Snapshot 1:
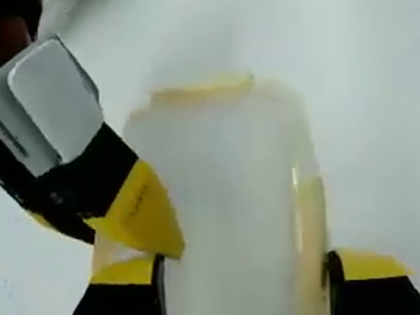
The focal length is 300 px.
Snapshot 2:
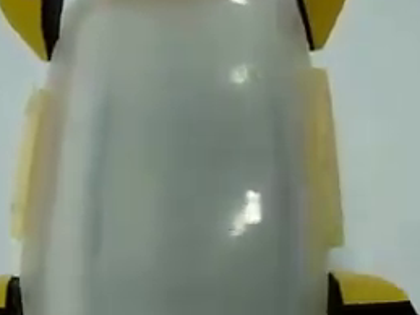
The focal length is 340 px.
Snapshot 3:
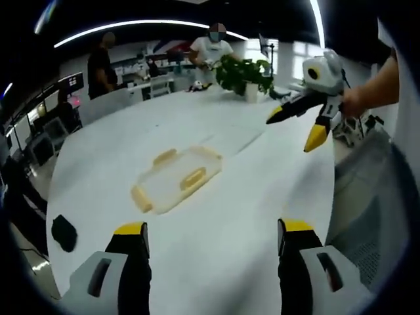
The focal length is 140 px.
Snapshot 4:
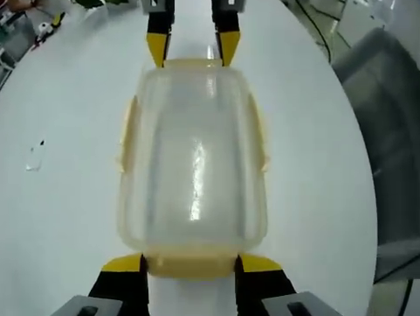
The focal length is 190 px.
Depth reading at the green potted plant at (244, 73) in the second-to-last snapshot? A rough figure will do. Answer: The green potted plant at (244, 73) in the second-to-last snapshot has a depth from the camera of 0.65 metres.
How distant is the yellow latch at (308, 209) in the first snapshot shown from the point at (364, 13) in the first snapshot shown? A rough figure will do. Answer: Between the point at (364, 13) in the first snapshot shown and the yellow latch at (308, 209) in the first snapshot shown, the distance is 0.18 metres.
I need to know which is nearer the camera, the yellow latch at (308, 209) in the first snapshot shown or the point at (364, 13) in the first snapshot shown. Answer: The yellow latch at (308, 209) in the first snapshot shown and the point at (364, 13) in the first snapshot shown differ in depth, and the closer of them is the yellow latch at (308, 209) in the first snapshot shown.
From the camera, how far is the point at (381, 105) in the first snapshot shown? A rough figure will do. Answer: The point at (381, 105) in the first snapshot shown sits 0.19 metres from the camera.
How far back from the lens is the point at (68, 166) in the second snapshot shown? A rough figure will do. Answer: The range from the camera to the point at (68, 166) in the second snapshot shown is 0.16 metres.
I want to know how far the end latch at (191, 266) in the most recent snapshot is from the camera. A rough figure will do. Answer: The camera is separated from the end latch at (191, 266) in the most recent snapshot by 0.10 metres.
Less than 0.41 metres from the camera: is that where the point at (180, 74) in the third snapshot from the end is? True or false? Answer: True.
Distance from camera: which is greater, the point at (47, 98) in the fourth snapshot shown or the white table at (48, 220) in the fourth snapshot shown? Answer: Of the point at (47, 98) in the fourth snapshot shown and the white table at (48, 220) in the fourth snapshot shown, the one farther from the camera is the point at (47, 98) in the fourth snapshot shown.
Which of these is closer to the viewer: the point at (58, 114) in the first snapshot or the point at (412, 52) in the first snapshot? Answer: Looking at the point at (58, 114) in the first snapshot and the point at (412, 52) in the first snapshot, what sits nearer the lens is the point at (58, 114) in the first snapshot.
